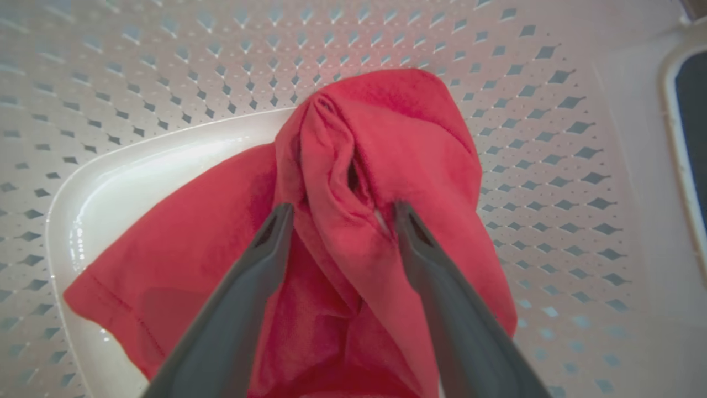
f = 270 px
(1) Tell me how far into the scene point (455, 105) sits, measured from the camera.
Solution: 0.149 m
(2) Determine whether point (368, 23) is positioned at a distance of less than 0.3 m from the camera. Answer yes or no.
Solution: yes
(3) Could you figure out which of point (553, 332) and point (76, 58) is farther away?
Solution: point (553, 332)
(4) So how far is point (553, 332) from point (86, 302)?
Solution: 0.250 m
(5) i need the depth for point (645, 178)
Solution: 0.103 m
(6) i need the depth for point (581, 156)
Solution: 0.120 m
(7) What's the z-distance of point (86, 302) from the camera?
Solution: 0.136 m
